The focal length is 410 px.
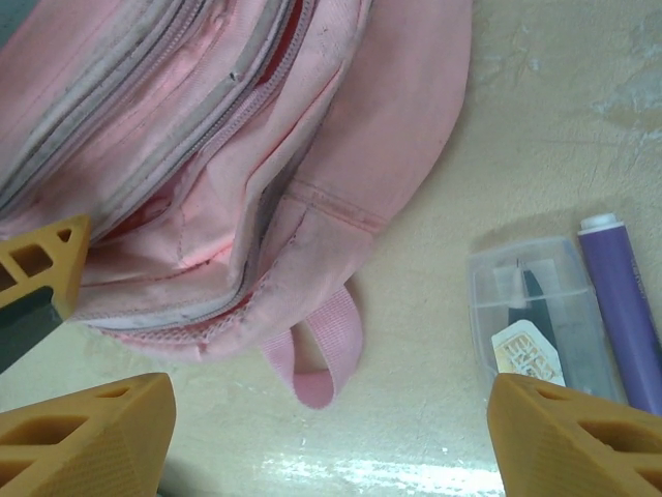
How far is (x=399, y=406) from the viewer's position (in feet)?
0.639

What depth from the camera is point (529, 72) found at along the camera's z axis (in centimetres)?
17.5

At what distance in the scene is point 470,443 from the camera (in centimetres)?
18.2

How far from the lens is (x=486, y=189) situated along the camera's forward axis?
18.1cm

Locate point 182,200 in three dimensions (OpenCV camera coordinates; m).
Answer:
(-0.058, -0.018, 0.154)

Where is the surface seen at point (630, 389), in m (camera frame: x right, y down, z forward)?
(0.113, 0.054, 0.151)

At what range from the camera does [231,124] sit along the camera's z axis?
14.0cm

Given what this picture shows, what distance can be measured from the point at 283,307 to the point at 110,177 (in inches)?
3.12

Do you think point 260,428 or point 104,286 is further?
point 260,428

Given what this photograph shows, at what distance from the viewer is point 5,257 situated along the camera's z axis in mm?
125

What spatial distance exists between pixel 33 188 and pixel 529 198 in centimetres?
19.7

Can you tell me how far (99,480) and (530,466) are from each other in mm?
78

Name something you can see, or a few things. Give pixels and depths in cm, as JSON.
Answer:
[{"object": "purple pen", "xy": [621, 300], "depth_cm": 15.1}]

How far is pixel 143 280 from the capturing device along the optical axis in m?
0.153

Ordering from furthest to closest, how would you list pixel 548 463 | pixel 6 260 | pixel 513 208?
1. pixel 513 208
2. pixel 6 260
3. pixel 548 463

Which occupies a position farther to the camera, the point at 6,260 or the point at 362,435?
the point at 362,435

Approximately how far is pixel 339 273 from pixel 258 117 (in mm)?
66

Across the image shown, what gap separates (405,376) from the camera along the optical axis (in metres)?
0.194
